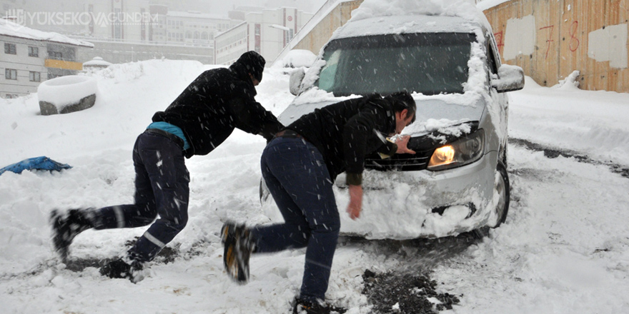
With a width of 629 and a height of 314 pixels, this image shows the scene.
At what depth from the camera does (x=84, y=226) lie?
10.3 ft

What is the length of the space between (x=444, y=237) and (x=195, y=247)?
213 cm

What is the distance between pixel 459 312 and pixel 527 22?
16290 millimetres

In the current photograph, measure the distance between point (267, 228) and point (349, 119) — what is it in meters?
0.90

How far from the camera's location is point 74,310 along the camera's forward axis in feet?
8.37

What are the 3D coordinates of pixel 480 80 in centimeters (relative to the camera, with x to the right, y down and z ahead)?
(144, -67, 387)

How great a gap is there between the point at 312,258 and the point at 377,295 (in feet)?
1.85

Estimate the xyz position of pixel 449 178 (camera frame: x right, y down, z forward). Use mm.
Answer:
(926, 149, 3045)

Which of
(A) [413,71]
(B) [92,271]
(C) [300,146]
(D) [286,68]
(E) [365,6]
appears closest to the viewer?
(C) [300,146]

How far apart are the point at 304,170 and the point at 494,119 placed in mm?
1920

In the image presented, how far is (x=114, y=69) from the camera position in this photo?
1588 centimetres

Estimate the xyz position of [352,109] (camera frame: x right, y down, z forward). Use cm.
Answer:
(23, -29, 275)

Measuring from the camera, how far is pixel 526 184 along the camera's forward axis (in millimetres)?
5344

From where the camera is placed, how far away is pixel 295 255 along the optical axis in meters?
3.55

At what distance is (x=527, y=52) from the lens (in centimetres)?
1627

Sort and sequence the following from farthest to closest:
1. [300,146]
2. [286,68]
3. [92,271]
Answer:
[286,68]
[92,271]
[300,146]

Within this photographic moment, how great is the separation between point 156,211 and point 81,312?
97cm

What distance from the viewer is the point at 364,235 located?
10.5 feet

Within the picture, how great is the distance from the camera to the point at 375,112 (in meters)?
2.65

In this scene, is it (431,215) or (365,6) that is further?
(365,6)

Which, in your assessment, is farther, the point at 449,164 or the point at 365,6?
the point at 365,6

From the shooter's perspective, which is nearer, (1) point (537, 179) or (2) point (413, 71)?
(2) point (413, 71)

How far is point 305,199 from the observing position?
2.59 metres
